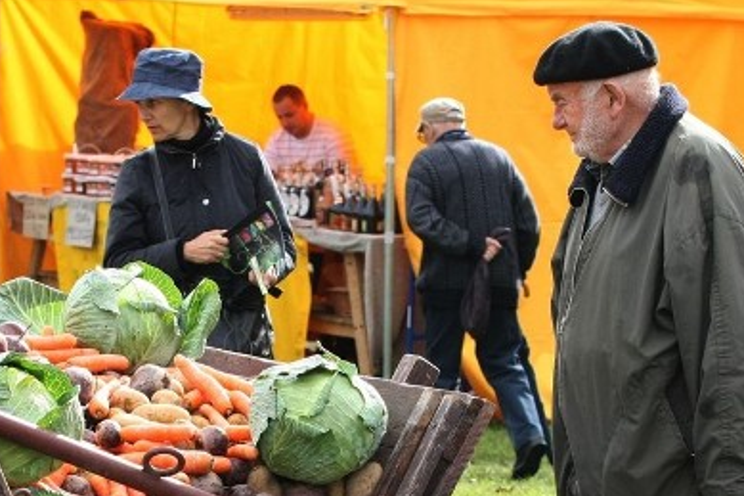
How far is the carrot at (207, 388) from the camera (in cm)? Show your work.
Edge pixels: (174, 359), (233, 409)
Physical size: about 19.7 cm
Size in the image = sqrt((233 - 174)^2 + (409 - 359)^2) = 77 px
Focal length: about 2200 px
Depth = focal length * physical size / size in the image = 2200 * 19.7 / 77 = 562.9 cm
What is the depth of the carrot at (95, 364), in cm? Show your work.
Edge pixels: (69, 363), (129, 363)
Physical size: about 15.3 cm
Size in the image = 129 - 69 = 60 px
Depth = focal length * physical size / size in the image = 2200 * 15.3 / 60 = 561.0 cm
